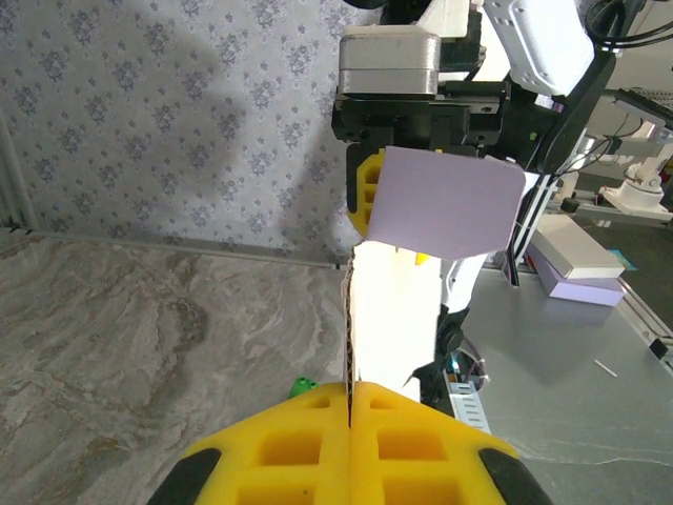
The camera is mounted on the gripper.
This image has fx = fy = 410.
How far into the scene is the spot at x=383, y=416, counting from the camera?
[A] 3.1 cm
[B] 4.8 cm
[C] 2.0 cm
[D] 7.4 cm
[D] 7.4 cm
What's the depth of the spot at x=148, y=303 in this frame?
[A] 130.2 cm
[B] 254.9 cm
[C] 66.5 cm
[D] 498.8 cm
[C] 66.5 cm
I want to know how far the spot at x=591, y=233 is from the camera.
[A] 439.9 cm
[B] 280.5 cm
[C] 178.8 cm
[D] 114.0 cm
[D] 114.0 cm
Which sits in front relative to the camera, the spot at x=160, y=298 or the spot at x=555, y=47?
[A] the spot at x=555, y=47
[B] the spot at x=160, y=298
[A] the spot at x=555, y=47
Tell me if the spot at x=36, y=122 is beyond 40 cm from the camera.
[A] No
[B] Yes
[B] Yes
